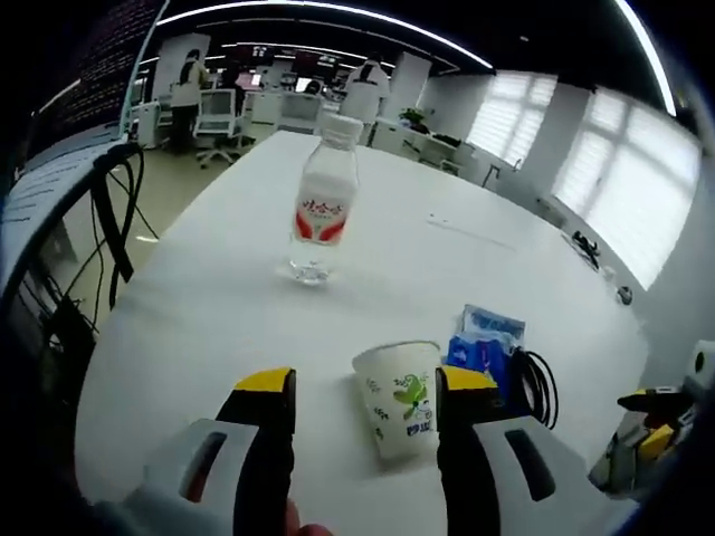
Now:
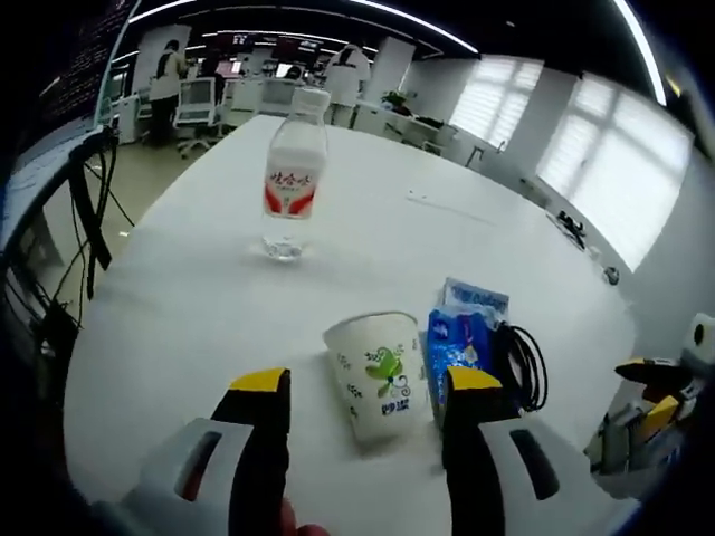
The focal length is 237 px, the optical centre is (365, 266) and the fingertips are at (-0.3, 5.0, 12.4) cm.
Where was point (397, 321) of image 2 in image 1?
[423, 349]
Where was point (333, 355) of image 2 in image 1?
[361, 379]
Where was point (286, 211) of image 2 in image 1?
[316, 238]
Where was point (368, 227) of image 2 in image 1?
[391, 252]
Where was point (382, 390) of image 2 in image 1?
[407, 413]
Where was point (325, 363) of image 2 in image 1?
[352, 386]
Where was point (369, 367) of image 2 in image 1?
[397, 392]
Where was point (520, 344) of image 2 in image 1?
[533, 369]
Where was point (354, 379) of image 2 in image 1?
[382, 402]
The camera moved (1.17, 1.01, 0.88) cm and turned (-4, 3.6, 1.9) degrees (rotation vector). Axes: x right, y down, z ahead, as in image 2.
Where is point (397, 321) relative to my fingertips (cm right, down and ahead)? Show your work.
In image 1: (423, 349)
Lens distortion: too large to triangulate
Estimated depth ≈ 15.9 cm
Right of the camera = (x − centre x) × depth / focal length = (397 − 365) × 15.9 / 237 = 2.1 cm
Down from the camera = (y − centre y) × depth / focal length = (321 − 266) × 15.9 / 237 = 3.7 cm
From the fingertips = (right, down, depth) − fingertips = (2.1, 3.7, 15.9) − (-0.3, 5.0, 12.4) = (2.4, -1.3, 3.5) cm
Is that point where the fingertips would close? no
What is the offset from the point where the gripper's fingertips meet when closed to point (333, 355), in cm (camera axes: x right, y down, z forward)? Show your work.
In image 1: (361, 379)
Lens distortion: too large to triangulate
Estimated depth ≈ 15.4 cm
Right of the camera ≈ -2.2 cm
Down from the camera ≈ 6.1 cm
From the fingertips = (right, down, depth) − fingertips = (-2.2, 6.1, 15.4) − (-0.3, 5.0, 12.4) = (-1.9, 1.1, 3.0) cm
Is that point where the fingertips would close? no
